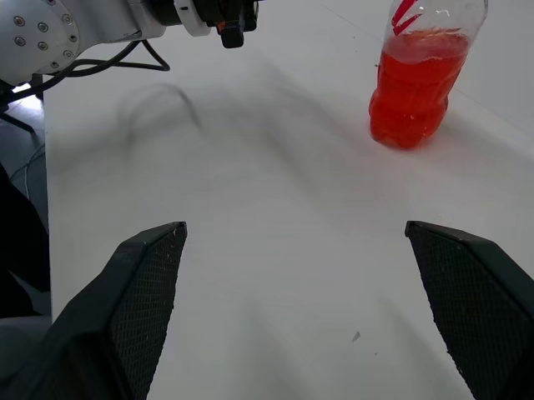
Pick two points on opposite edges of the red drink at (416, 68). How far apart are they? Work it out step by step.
Actual span ≈ 5.4 cm
Edges: (380, 60), (457, 77)
Span in the image = √((457 - 380)² + (77 - 60)²) = 79 px
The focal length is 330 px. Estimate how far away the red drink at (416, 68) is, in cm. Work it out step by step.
Depth = focal length × actual span / span in the image = 330 × 5.4 / 79 = 22.6 cm
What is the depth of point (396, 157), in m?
0.265
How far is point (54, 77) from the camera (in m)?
0.254
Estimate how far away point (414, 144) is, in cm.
26.9
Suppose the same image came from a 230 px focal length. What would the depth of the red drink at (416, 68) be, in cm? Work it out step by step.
Depth = focal length × actual span / span in the image = 230 × 5.4 / 79 = 15.7 cm
